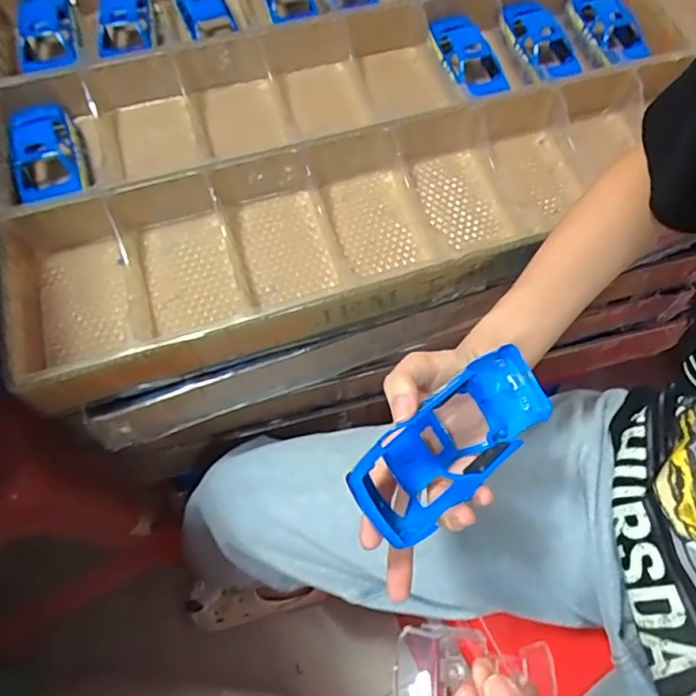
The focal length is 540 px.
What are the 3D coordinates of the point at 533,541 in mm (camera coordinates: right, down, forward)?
(147, 153, 407)

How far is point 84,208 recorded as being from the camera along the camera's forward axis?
46.7 centimetres

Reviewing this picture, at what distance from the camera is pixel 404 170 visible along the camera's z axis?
512 mm

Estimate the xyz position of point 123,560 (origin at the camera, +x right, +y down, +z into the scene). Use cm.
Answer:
(-32.1, 31.2, 84.3)

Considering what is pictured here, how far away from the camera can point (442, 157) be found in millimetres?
516

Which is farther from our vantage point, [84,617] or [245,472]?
[84,617]

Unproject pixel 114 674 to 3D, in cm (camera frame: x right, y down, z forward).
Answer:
(-31.4, 45.0, 78.9)

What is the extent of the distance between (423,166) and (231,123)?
0.652 feet

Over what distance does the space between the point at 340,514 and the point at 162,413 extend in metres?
0.164

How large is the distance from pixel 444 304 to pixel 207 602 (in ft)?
2.227

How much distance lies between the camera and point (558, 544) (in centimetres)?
40.7

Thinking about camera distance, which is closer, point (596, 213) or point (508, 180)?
point (596, 213)

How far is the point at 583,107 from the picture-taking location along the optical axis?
1.689 ft

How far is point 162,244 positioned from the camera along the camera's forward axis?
0.498 meters

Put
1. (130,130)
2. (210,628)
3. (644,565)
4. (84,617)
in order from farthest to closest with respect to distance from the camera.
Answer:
(210,628)
(84,617)
(130,130)
(644,565)

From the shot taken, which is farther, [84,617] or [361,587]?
[84,617]

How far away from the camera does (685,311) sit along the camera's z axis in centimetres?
58.9

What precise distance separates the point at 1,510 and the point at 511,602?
20.92 inches

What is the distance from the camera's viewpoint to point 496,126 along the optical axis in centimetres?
50.6

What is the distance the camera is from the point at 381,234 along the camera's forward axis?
19.27 inches

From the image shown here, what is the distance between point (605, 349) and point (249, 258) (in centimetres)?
41.1

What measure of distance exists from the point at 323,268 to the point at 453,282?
11.4 cm

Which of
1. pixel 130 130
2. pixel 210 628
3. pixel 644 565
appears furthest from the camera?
pixel 210 628
